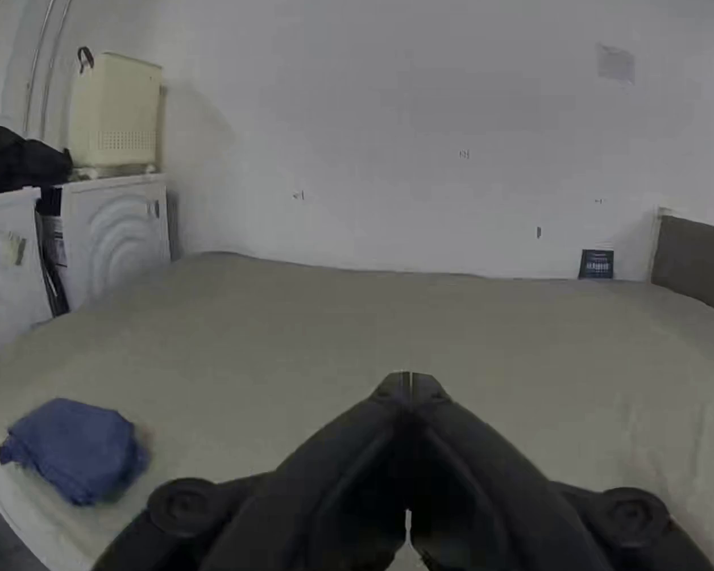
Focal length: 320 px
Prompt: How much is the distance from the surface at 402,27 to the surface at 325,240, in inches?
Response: 36

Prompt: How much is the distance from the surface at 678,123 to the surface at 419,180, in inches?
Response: 52

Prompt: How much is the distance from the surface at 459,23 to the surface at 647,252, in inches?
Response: 52

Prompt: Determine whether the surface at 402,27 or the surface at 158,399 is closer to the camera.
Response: surface at 158,399

